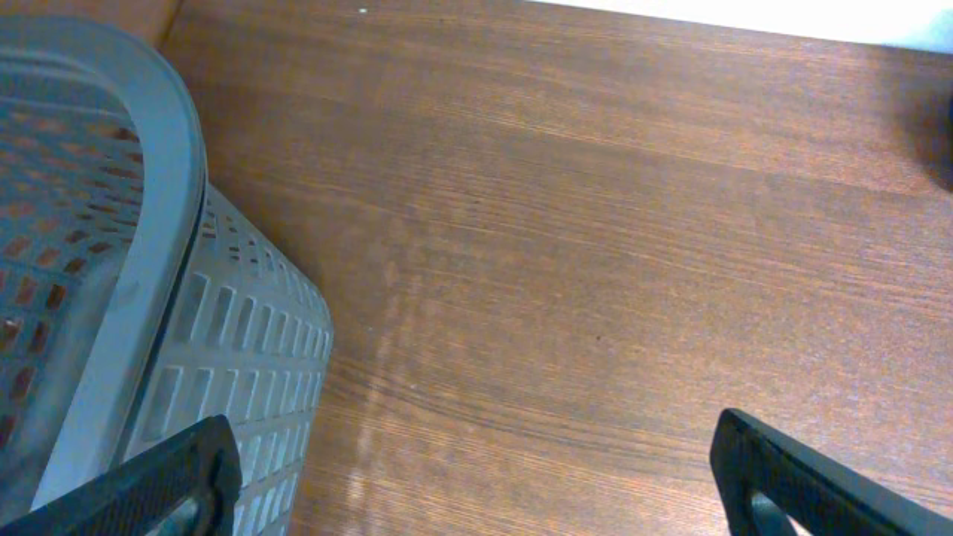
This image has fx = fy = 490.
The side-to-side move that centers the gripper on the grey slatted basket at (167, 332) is 100 mm left.
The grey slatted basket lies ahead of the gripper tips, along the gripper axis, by 59 mm.
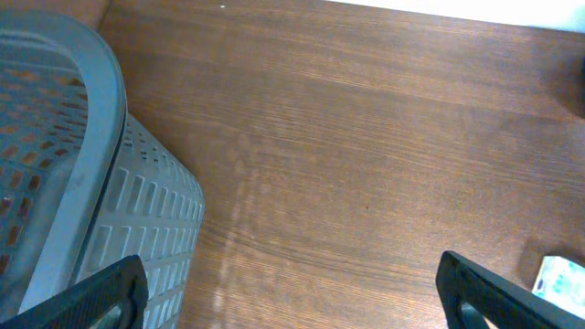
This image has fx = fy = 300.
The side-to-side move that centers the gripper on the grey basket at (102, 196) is 99 mm left.
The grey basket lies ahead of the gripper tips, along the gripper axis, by 60 mm.
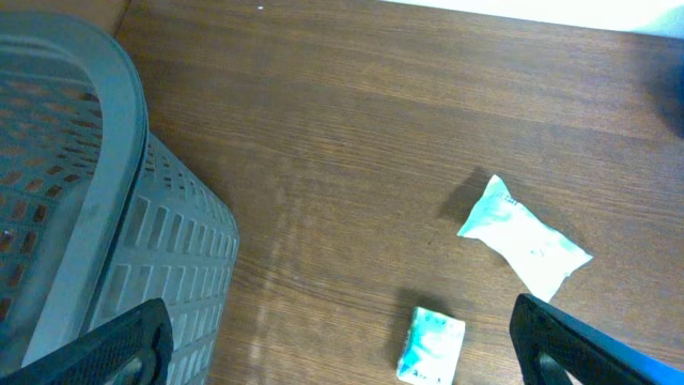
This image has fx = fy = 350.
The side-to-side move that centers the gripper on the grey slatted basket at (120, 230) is 99 mm left.
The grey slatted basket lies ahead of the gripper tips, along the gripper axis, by 59 mm.
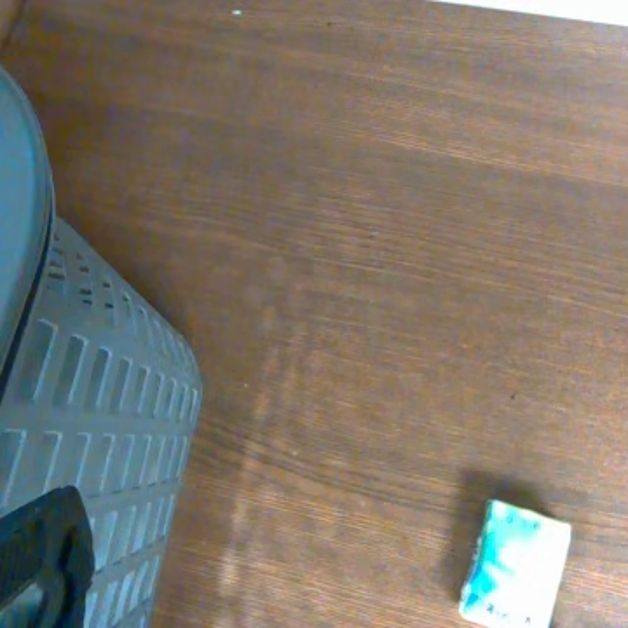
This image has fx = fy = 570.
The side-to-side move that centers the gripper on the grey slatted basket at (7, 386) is 99 mm left.
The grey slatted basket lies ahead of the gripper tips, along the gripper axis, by 58 mm.
